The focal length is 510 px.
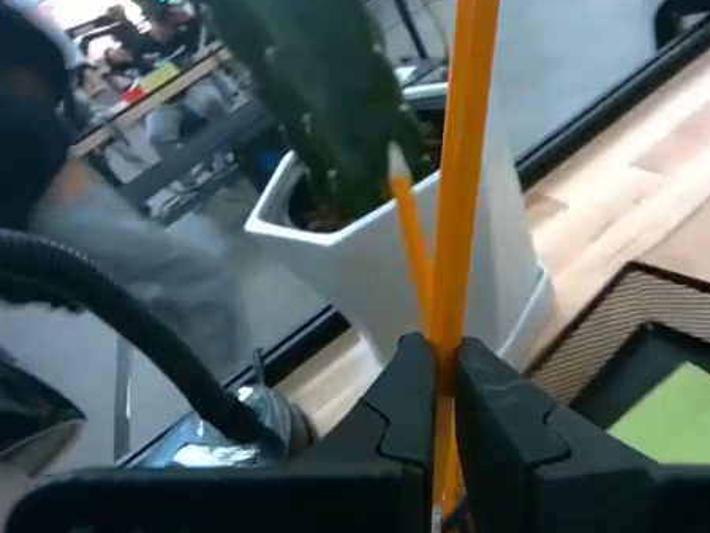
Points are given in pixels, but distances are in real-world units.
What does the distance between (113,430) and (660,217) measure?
215.2cm

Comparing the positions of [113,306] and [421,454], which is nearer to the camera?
[421,454]

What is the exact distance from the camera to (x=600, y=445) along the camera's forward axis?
0.196 ft

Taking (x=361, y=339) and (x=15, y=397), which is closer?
(x=15, y=397)

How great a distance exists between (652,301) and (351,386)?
7.62 inches

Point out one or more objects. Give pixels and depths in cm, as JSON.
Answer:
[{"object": "thin orange pencil", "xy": [467, 155], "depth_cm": 8.8}]

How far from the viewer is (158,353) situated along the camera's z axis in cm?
29.8

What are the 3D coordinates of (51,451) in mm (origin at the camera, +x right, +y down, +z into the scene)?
(-97, 59, 171)

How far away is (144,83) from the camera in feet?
8.56

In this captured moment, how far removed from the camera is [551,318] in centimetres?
30.2

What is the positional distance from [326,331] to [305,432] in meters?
0.09

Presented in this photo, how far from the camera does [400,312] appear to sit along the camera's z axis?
0.836 feet

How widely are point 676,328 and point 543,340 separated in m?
0.07

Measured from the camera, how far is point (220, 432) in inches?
13.23

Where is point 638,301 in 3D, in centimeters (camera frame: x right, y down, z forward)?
(14.1, 1.7, 24.3)

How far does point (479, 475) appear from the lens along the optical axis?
0.08 metres

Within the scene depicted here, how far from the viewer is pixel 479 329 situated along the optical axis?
0.27 m

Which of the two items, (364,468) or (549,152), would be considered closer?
(364,468)
